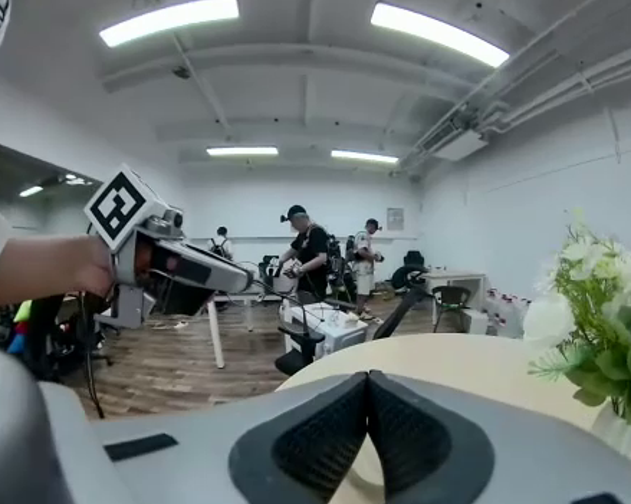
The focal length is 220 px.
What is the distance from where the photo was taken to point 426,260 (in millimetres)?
4563

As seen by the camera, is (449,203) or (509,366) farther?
(449,203)

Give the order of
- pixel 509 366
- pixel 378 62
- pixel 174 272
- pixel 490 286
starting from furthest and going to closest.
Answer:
1. pixel 490 286
2. pixel 378 62
3. pixel 509 366
4. pixel 174 272

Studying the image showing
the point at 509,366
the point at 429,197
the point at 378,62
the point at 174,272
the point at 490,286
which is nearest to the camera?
the point at 174,272

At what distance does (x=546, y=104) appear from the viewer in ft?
3.92

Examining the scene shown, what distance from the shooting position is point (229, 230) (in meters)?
4.85

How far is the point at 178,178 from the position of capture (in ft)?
14.67

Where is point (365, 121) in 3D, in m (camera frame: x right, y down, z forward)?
(0.781, -2.316, 3.460)

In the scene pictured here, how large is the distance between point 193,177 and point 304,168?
98.27 inches

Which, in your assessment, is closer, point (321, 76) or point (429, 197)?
point (321, 76)

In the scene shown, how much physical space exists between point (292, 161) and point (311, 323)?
4061 mm

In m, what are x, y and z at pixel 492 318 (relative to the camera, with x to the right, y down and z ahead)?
(2.367, 0.907, 2.243)

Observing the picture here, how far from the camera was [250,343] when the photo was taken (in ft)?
8.25

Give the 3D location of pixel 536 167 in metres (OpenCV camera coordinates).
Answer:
(2.661, -1.151, 1.738)

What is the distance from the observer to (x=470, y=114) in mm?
2264

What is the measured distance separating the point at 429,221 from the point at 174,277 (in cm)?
515.2

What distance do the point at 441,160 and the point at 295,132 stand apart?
10.014ft

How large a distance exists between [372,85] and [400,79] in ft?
1.58

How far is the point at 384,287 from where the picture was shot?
16.066 feet

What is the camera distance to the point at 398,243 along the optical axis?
498.7 cm

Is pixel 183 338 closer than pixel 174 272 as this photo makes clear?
No

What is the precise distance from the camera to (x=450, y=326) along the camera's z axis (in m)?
2.66

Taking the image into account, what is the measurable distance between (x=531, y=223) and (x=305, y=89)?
353.9cm
